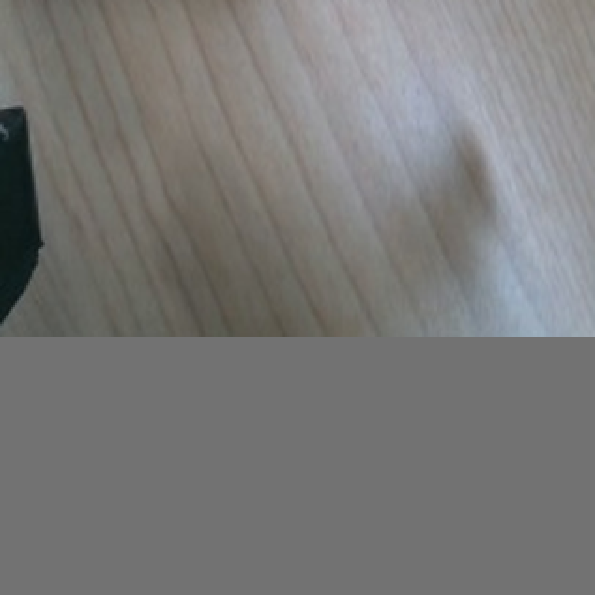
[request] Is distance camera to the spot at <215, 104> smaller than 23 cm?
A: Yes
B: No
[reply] A
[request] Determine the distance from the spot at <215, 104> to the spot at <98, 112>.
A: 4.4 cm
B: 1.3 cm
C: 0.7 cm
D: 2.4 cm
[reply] D
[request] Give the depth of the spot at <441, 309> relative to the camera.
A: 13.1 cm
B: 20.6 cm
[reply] A
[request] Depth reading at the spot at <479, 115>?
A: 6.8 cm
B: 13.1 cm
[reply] B
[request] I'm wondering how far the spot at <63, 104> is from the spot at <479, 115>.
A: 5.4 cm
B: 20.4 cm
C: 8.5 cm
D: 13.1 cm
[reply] C
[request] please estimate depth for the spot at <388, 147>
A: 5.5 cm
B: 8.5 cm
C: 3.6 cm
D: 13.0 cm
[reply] D
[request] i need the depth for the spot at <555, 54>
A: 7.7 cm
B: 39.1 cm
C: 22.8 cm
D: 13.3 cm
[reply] D
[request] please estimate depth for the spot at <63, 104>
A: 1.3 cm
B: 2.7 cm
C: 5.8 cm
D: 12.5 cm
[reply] D
